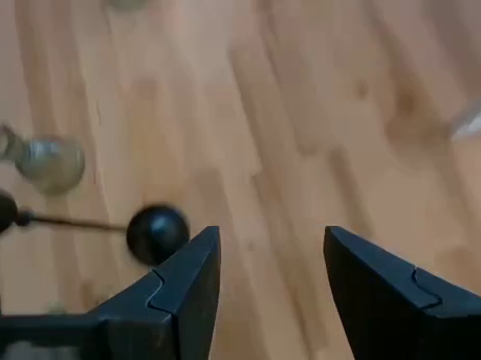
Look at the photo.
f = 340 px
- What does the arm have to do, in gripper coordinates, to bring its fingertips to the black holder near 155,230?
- Left 0.105 m, down 0.108 m and forward 0.213 m
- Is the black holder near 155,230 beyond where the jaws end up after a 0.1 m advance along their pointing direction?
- Yes
